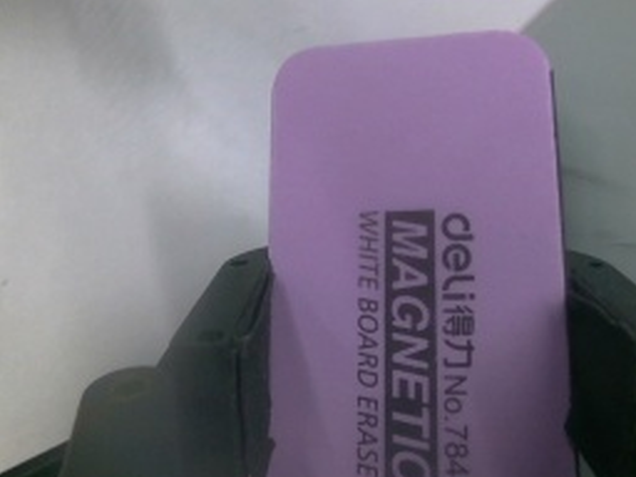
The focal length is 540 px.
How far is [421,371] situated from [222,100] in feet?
0.47

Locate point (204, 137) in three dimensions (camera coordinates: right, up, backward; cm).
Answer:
(-3.6, 3.3, -18.0)

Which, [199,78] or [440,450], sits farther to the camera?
[199,78]

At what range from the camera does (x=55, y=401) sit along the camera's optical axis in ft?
0.41

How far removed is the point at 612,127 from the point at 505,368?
0.182ft

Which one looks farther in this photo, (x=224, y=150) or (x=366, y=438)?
(x=224, y=150)

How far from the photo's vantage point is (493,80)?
8.2cm

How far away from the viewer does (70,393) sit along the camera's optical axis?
4.94 inches

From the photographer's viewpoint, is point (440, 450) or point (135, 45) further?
point (135, 45)

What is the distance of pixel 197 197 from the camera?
166 millimetres

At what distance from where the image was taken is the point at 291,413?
80mm

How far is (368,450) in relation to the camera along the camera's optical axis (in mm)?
75

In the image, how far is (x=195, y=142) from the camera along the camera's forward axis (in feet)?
0.58

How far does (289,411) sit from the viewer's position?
0.08 meters

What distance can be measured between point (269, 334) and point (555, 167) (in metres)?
0.05

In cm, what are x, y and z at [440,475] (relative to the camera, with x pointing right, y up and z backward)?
(1.7, -3.3, -7.2)

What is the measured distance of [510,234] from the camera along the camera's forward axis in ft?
0.25

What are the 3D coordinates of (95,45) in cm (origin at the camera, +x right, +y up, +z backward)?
(-7.5, 6.5, -19.1)

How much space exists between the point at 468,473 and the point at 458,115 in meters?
0.05

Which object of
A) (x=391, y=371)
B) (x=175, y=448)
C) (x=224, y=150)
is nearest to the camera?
(x=175, y=448)

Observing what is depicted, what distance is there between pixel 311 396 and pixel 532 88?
0.186 feet

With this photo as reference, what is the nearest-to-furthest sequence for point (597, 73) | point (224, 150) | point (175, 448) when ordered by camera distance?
point (175, 448)
point (597, 73)
point (224, 150)

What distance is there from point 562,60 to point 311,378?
8.2 centimetres
